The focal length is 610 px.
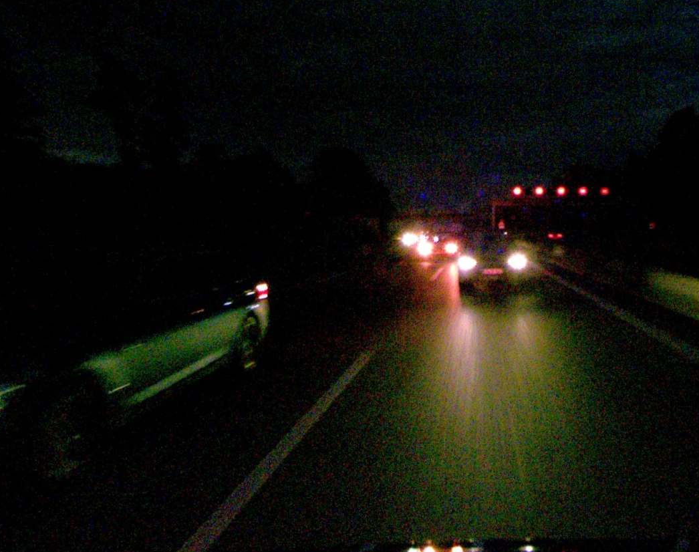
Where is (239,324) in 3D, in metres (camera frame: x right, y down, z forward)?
(-1.12, 0.51, 6.95)

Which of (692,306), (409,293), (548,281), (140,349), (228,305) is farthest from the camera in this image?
(548,281)

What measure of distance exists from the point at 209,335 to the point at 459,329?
16.4ft

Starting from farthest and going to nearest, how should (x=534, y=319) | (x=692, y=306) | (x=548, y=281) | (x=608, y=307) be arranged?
(x=548, y=281) > (x=608, y=307) > (x=534, y=319) > (x=692, y=306)

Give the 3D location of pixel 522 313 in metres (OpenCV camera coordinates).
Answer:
(3.39, 0.76, 11.64)

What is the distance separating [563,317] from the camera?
35.5 feet

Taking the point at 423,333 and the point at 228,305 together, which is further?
the point at 423,333

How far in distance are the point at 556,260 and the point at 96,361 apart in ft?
77.2

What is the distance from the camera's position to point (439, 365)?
25.0 ft

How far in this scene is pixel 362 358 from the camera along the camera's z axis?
834cm

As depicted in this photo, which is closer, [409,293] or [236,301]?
[236,301]

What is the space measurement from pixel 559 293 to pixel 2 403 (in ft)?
41.4

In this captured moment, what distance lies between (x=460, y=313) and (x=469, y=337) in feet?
9.40

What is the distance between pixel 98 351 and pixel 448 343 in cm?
529

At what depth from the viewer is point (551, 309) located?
12.0m

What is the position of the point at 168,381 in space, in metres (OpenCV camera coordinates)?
(-1.44, 0.86, 5.51)

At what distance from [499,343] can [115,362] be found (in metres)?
5.35

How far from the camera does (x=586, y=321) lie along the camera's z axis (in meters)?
10.2

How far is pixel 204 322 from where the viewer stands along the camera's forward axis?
20.5ft

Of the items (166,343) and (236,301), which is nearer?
(166,343)

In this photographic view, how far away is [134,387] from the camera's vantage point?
5.01m

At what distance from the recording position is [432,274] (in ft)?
73.9

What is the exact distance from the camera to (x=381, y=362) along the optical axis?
26.3ft
